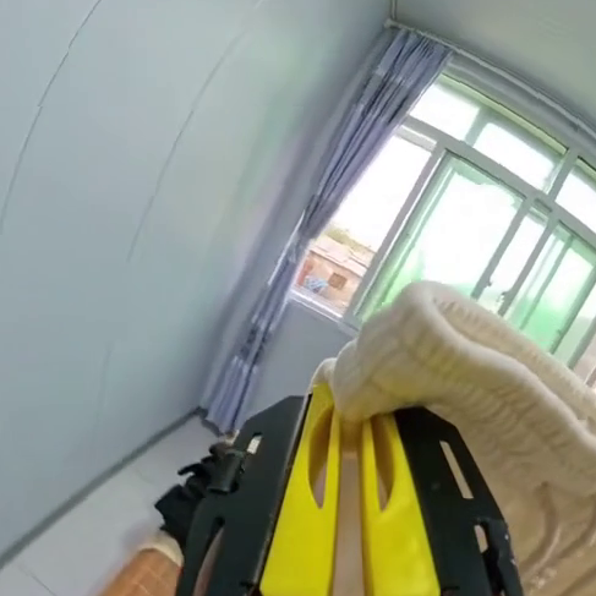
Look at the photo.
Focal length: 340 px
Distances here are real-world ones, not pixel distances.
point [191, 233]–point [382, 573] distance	1.7 m
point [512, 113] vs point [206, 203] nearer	Point [206, 203]
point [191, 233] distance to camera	1.6 m
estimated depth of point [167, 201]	1.3 m
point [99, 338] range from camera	1.3 m
